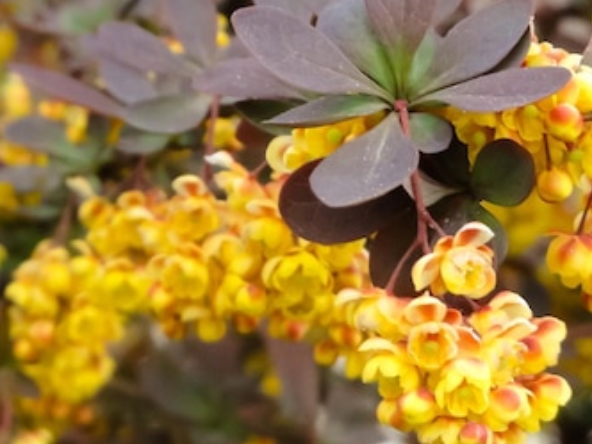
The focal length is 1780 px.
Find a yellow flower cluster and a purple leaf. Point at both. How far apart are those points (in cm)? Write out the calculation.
Yellow flower cluster: at (457, 370), depth ≈ 26.5 cm
Purple leaf: at (298, 52), depth ≈ 28.5 cm
Gap in the image plane ≈ 5.5 cm
Depth gap = 28.5 − 26.5 = 2.0 cm
Total distance = √(gap in the image plane² + depth gap²) = √(5.5² + 2.0²) = 5.9 cm
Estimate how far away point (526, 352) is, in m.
0.28
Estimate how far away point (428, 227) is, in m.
0.29
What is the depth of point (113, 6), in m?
0.43
